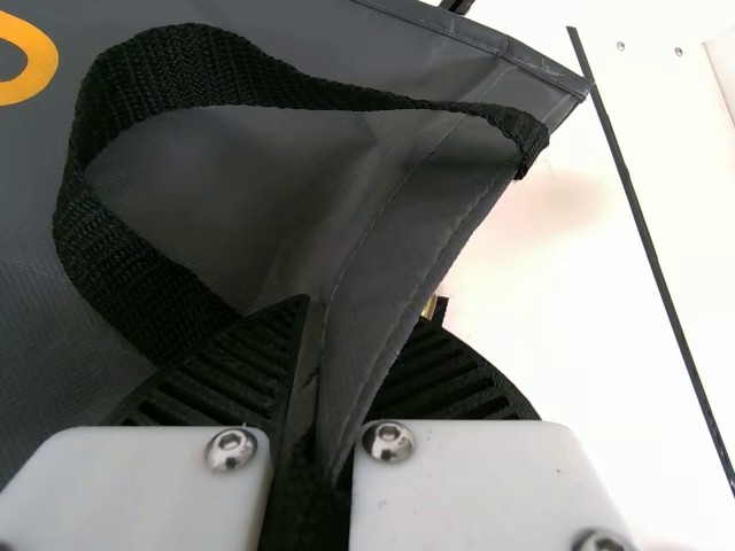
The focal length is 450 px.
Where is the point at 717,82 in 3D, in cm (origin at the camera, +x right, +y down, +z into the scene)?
(52.0, -27.7, 66.0)

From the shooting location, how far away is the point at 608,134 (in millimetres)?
514

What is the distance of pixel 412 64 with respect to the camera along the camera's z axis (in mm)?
275

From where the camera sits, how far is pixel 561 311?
419mm

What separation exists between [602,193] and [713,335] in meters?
0.221

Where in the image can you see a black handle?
[128,251]

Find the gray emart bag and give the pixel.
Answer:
(403,206)

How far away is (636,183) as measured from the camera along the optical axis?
1.694 ft

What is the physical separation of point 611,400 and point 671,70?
18.79 inches

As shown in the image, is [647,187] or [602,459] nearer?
[602,459]

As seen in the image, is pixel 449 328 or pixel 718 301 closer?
pixel 449 328

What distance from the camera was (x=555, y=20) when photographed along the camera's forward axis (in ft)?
1.709

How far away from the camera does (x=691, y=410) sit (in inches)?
18.55

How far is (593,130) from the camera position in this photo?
0.503 metres

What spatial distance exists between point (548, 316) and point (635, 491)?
183mm

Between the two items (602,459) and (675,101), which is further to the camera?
(675,101)

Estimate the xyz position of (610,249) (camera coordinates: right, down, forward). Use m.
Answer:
(0.256, -0.020, 0.469)

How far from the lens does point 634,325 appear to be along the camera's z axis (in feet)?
1.511

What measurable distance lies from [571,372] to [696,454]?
189mm
